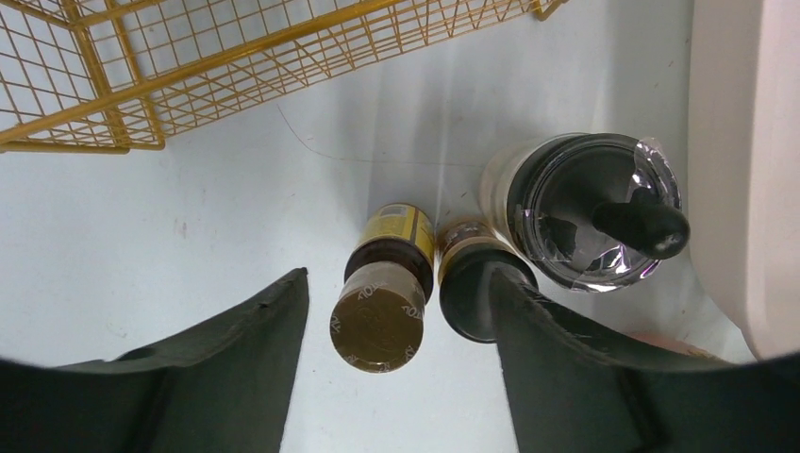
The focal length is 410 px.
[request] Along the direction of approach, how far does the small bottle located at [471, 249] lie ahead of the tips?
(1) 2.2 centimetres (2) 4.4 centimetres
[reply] (1) 2.2 centimetres
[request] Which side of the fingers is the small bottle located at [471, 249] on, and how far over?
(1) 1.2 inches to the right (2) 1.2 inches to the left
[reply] (1) 1.2 inches to the right
